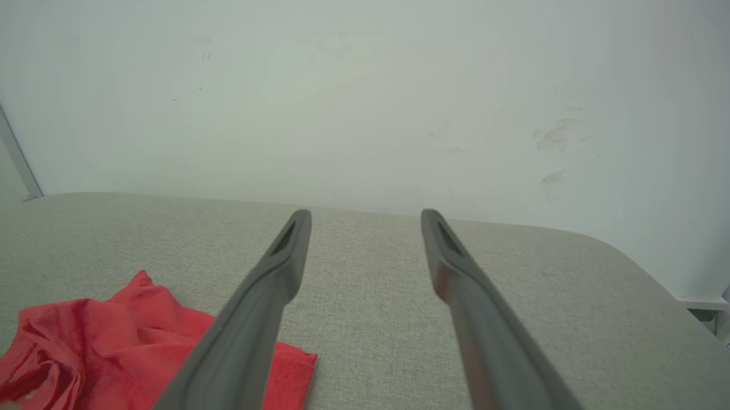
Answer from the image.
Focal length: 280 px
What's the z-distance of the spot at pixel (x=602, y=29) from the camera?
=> 467 mm
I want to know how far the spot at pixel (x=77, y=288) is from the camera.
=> 284 mm
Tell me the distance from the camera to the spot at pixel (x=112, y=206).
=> 478 mm
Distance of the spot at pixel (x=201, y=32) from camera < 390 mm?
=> no
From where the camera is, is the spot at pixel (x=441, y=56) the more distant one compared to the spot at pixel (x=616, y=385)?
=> yes
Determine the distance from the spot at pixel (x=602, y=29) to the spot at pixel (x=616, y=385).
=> 561 mm
